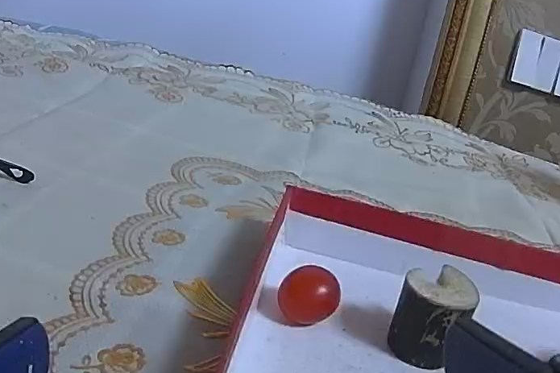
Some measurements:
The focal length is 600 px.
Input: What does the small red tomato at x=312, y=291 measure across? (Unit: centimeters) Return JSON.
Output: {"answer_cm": 2.8}
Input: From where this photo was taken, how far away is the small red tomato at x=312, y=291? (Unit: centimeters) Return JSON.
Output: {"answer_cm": 25.8}
